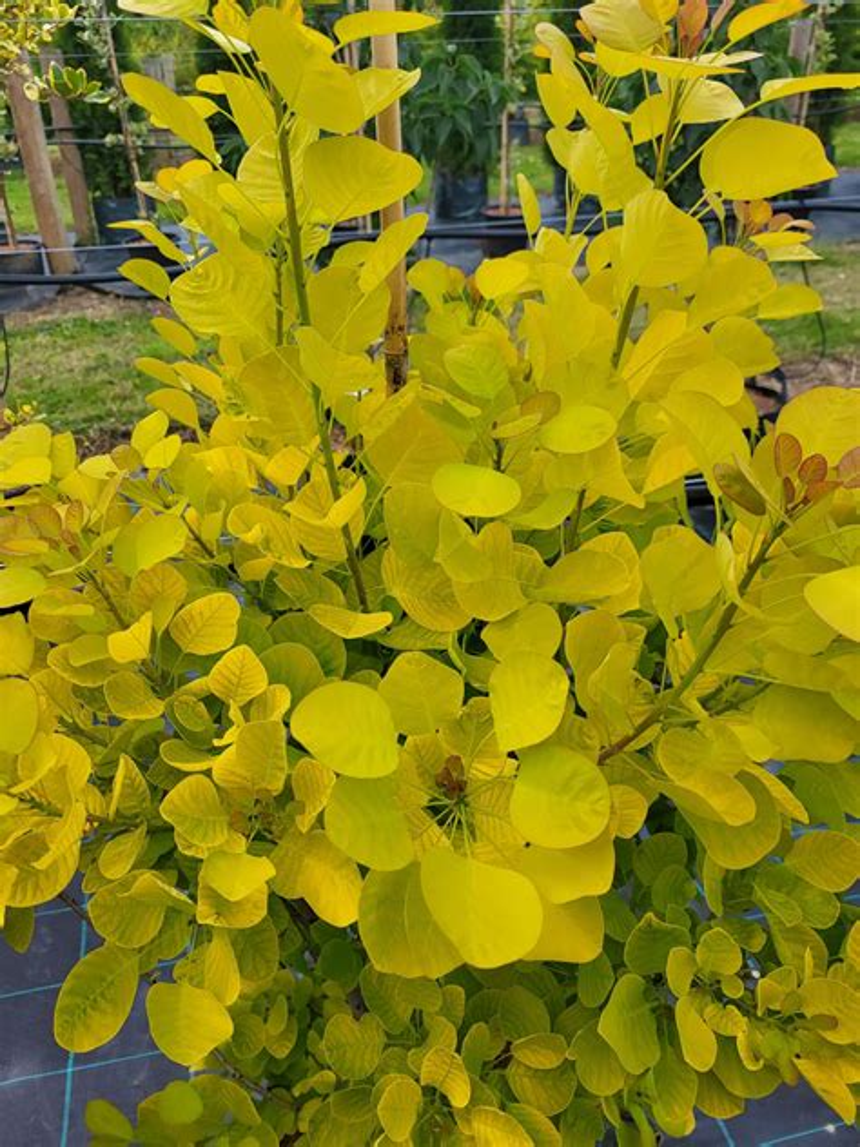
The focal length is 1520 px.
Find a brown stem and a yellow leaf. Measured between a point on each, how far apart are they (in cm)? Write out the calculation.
Brown stem: pixel (697, 659), depth ~ 80.5 cm
Yellow leaf: pixel (746, 160), depth ~ 84.8 cm
Difference across the image ~ 27.8 cm
Depth difference = 84.8 - 80.5 = 4.3 cm
Straight-line distance = sqrt(difference across the image**2 + depth difference**2) = sqrt(27.8**2 + 4.3**2) = 28.1 cm
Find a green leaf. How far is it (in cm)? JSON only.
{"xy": [97, 999], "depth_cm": 88.8}
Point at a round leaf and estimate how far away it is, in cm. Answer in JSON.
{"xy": [481, 908], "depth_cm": 76.2}
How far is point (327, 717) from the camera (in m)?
0.780
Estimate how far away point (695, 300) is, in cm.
97.5
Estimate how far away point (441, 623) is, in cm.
89.6
